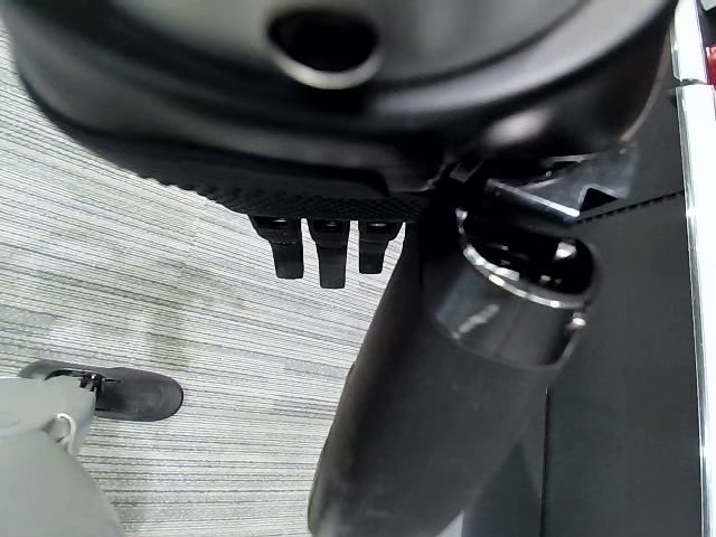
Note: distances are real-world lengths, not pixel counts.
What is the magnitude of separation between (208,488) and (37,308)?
1.211ft

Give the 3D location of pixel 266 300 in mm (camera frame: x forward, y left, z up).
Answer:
(628, 198, -35)

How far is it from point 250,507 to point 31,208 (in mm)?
569

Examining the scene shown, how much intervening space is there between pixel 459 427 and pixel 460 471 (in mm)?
13

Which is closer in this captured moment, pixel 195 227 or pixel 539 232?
pixel 539 232

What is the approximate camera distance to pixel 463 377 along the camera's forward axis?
0.07 meters

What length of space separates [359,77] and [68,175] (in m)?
0.65

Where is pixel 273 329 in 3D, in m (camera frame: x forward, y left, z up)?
(0.628, 0.186, -0.089)

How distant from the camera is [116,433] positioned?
498 millimetres

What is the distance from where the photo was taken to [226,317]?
1.932ft

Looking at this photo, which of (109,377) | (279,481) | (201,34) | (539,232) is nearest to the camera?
(201,34)

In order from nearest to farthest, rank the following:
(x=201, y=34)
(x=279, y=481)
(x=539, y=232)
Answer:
(x=201, y=34), (x=539, y=232), (x=279, y=481)

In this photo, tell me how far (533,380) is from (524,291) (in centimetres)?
2.0

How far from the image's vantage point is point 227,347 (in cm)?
58.6

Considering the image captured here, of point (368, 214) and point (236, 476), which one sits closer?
point (368, 214)

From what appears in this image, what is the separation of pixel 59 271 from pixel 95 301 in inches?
2.39

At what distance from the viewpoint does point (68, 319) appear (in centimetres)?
48.1

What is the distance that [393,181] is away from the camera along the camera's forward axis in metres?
0.06

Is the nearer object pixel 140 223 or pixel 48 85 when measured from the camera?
pixel 48 85

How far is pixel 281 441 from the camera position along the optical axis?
61.7 cm

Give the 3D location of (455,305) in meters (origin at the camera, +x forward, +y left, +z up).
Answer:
(0.067, -0.016, -0.005)

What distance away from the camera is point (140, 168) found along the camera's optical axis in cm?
6.0

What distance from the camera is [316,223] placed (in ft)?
0.39
